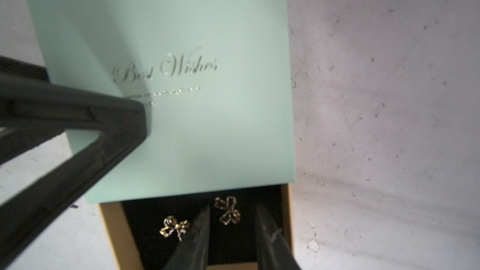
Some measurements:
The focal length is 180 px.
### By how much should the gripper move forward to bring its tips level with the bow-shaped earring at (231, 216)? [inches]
Estimated 0.3 in.

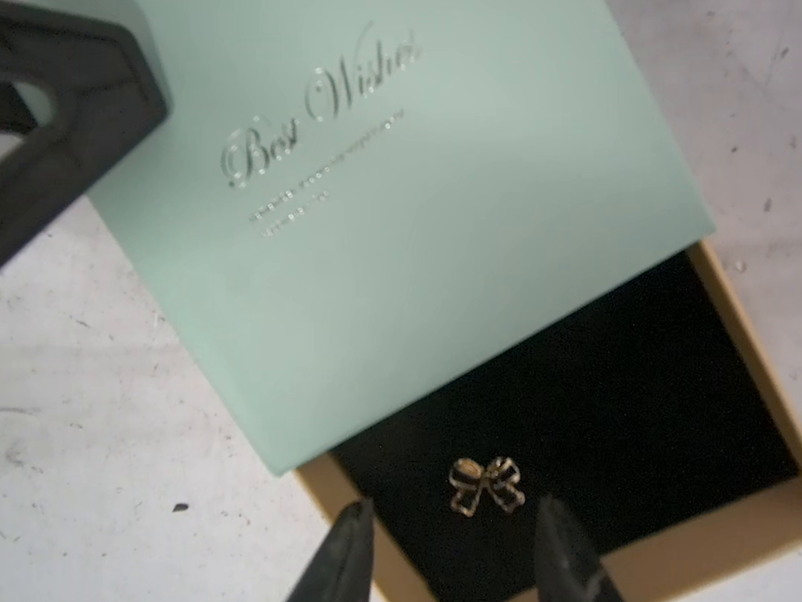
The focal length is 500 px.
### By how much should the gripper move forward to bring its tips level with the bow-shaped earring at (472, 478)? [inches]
Estimated 1.1 in.

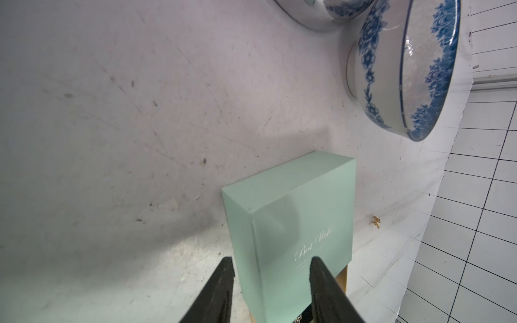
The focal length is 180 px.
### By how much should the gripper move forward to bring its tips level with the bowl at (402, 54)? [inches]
Estimated 2.1 in.

